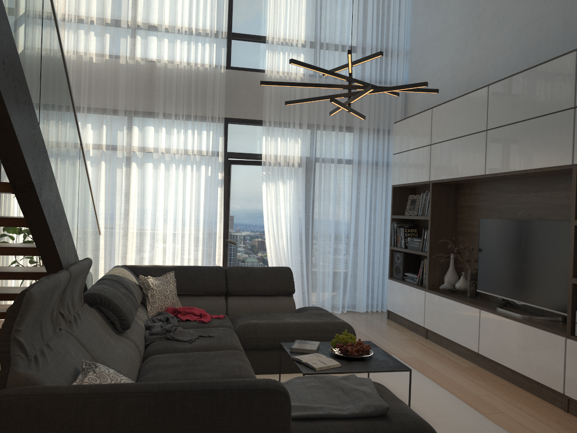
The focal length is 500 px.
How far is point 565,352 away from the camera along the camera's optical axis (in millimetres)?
3426

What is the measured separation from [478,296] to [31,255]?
3935 millimetres

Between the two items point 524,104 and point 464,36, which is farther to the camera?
point 464,36

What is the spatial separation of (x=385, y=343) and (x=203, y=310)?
80.3 inches

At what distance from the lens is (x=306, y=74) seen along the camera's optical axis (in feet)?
20.9

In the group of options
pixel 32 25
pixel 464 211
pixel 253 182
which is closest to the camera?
pixel 32 25

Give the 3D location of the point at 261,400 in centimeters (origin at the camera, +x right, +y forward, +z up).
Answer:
(-10, 184, -68)

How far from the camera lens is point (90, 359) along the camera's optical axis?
237 cm

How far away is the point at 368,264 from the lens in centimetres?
675

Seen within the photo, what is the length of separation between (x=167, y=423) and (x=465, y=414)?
2.27 m

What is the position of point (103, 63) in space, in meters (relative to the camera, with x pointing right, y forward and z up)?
(-2.18, 5.89, 1.80)

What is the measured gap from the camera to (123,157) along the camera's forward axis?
5.94m

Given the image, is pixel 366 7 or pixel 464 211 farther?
pixel 366 7

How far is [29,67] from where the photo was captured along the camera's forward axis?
230 centimetres

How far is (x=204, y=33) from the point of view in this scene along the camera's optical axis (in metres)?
6.15

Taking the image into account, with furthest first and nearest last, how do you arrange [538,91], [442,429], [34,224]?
[538,91]
[442,429]
[34,224]

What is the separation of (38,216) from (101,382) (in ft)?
3.25

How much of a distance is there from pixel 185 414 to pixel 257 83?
527 centimetres

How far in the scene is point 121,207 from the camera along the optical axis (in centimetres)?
594

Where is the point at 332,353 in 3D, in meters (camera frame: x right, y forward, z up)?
(0.30, 3.41, -0.94)

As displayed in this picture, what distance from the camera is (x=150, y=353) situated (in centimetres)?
316

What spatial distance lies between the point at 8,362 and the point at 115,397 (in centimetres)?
41

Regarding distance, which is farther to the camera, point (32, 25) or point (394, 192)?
point (394, 192)
